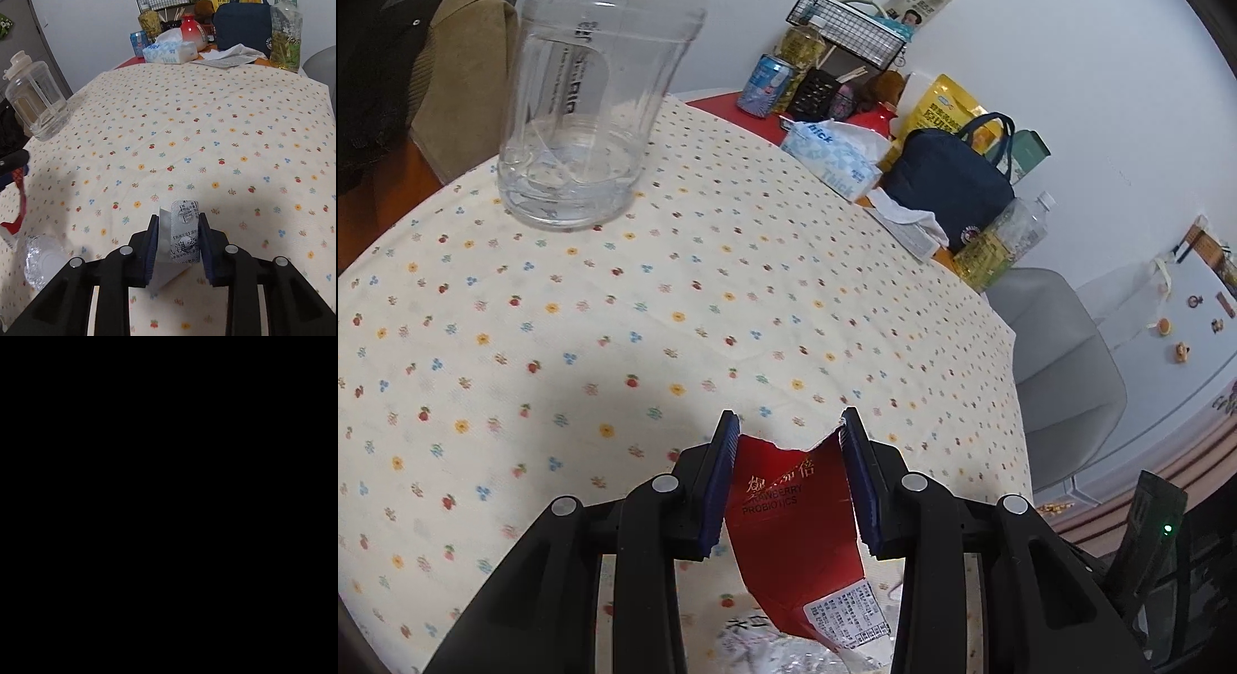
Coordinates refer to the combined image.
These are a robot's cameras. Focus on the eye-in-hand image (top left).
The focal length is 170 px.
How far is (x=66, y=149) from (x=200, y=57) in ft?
1.444

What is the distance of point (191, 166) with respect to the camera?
186 millimetres

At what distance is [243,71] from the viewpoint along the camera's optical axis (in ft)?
1.025

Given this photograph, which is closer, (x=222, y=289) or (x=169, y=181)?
(x=222, y=289)

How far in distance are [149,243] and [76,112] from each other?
1.325 feet

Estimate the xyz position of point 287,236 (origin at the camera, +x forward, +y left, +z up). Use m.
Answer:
(0.116, -0.107, -0.061)

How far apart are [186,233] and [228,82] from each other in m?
0.303

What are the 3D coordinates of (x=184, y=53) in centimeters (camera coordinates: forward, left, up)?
(37.5, -3.8, 30.6)

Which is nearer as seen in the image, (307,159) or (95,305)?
(95,305)

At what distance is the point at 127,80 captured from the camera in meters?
0.405

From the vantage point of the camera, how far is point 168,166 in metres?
0.193

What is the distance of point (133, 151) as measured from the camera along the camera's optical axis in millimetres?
222

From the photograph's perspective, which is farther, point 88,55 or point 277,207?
point 88,55

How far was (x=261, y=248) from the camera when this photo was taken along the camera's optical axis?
0.387 feet

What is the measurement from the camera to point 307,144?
169 mm

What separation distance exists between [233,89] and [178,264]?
0.960 feet

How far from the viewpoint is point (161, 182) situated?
0.599 feet
